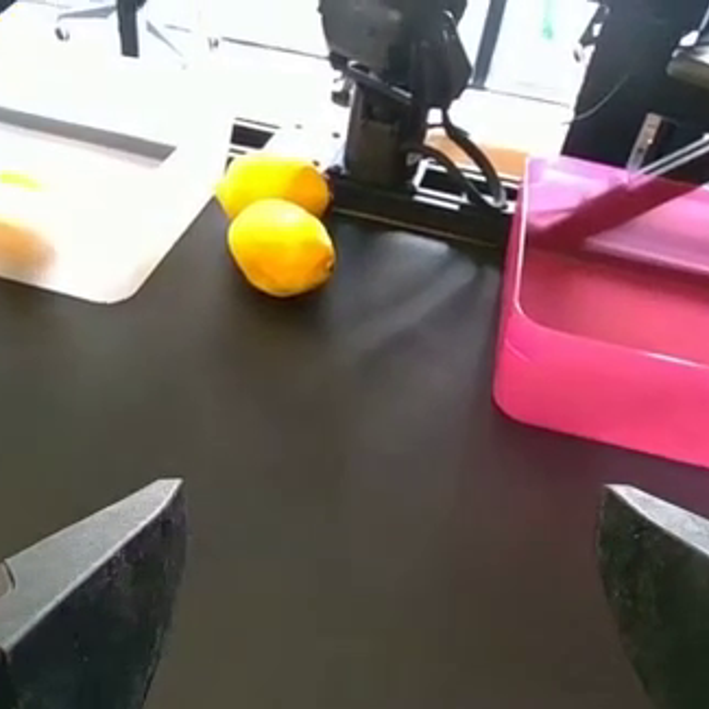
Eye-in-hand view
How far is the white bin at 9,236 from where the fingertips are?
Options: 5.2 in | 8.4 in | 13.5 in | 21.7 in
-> 13.5 in
